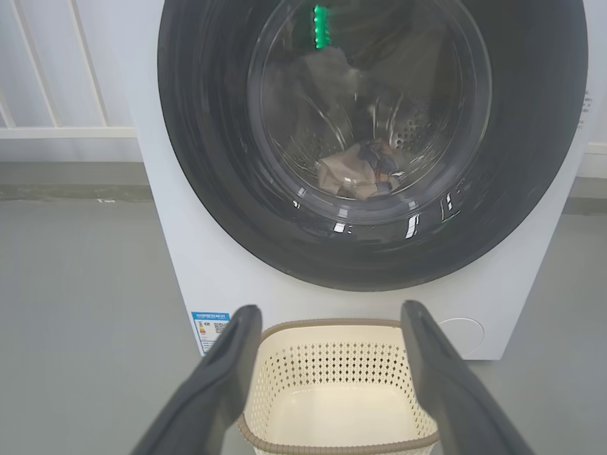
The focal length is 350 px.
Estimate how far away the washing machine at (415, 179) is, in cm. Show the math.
Real size ≈ 56.0 cm
Edges: (149, 179), (572, 179)
Size in the image = 572 − 149 = 423 px
Distance = focal length × real size / size in the image = 350 × 56.0 / 423 = 46.3 cm
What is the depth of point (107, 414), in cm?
54.8
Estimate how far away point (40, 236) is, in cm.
99.4
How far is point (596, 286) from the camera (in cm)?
87.4
